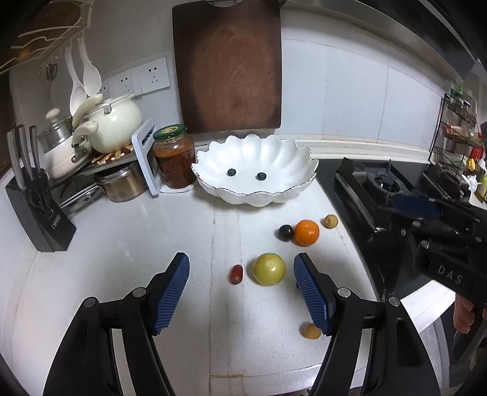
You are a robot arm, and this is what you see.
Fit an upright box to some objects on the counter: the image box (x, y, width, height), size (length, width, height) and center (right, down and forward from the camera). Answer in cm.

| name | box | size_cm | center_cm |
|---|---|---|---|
| green round fruit | [253, 253, 33, 33] | [4.2, 3.5, 4.4] | [3.6, 10.5, 24.7] |
| dark purple fruit | [278, 225, 16, 17] | [2.6, 1.7, 2.5] | [7.3, 6.2, 31.1] |

